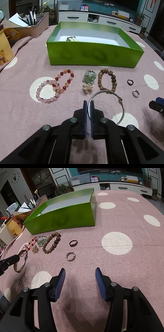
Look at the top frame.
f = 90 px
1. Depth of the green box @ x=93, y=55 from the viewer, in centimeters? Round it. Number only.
22
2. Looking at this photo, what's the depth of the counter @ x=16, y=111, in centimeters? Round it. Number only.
14
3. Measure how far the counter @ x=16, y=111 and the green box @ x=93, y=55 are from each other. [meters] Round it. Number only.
0.23
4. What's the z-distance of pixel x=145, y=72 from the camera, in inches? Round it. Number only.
10
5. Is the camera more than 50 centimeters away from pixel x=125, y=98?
no
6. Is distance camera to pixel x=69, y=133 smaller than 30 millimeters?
no
